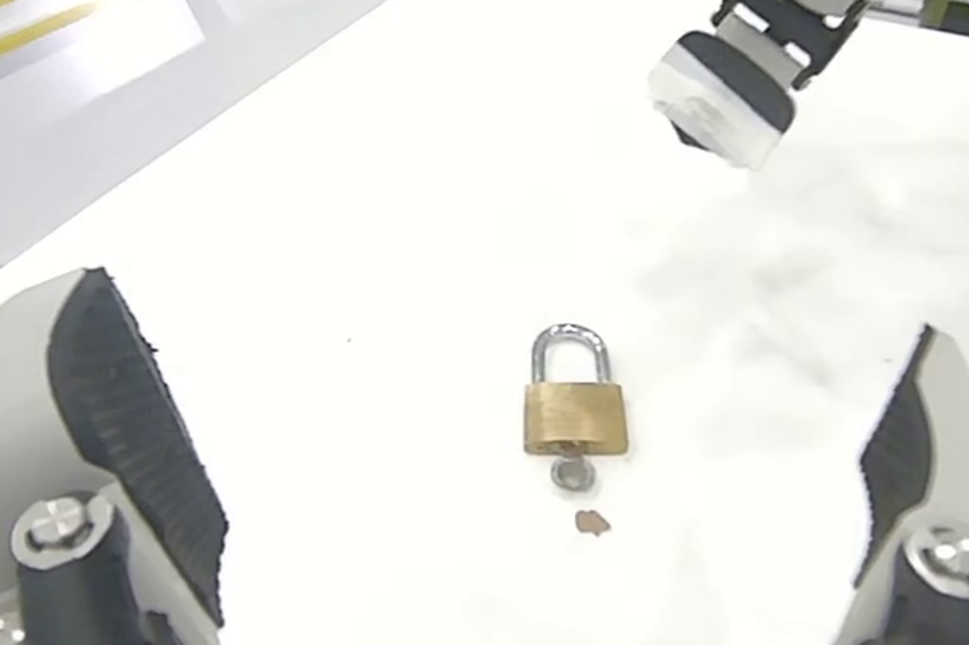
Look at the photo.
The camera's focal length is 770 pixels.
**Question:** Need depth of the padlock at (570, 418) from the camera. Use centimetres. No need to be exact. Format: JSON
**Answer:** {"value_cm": 33}

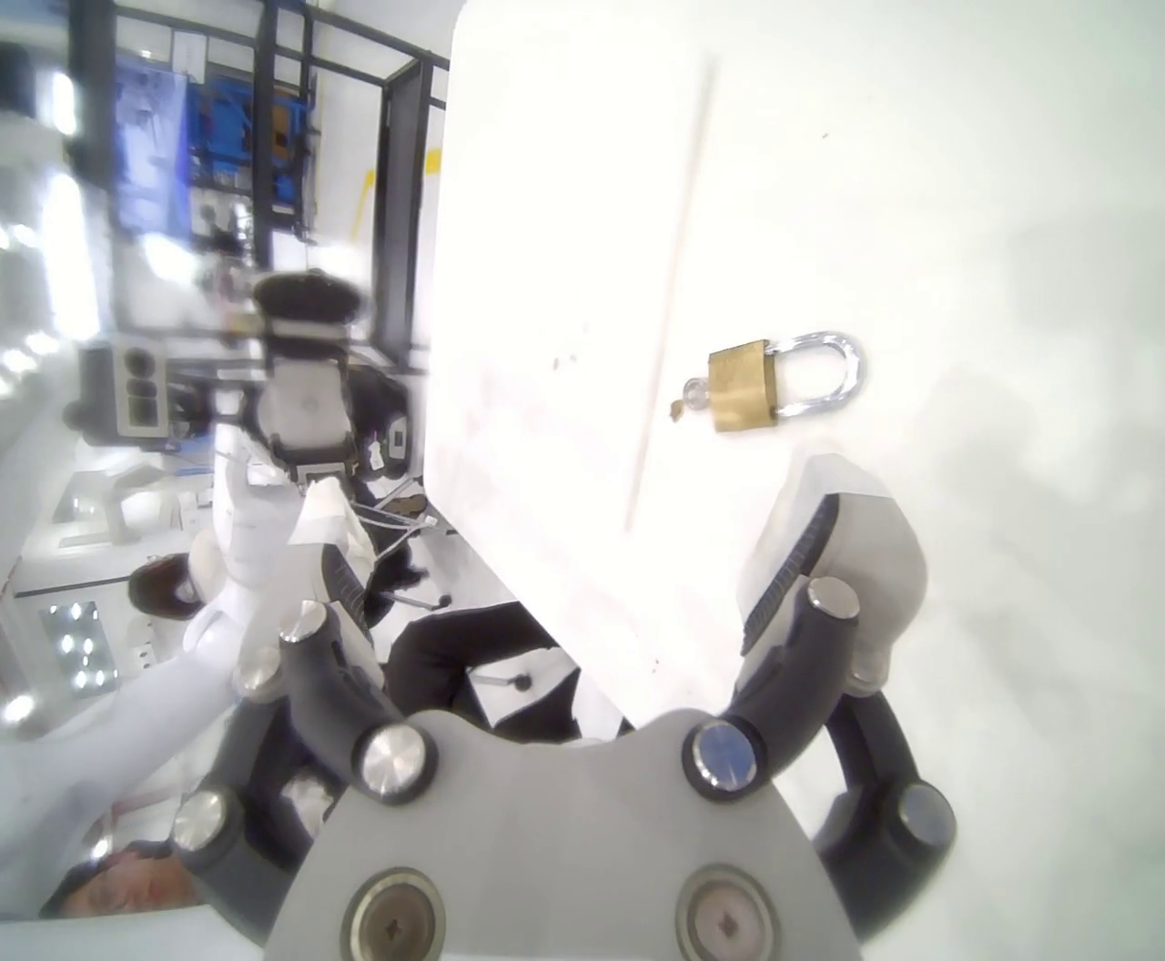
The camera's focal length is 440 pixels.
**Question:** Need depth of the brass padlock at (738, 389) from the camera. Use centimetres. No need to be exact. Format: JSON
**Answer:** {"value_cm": 23}

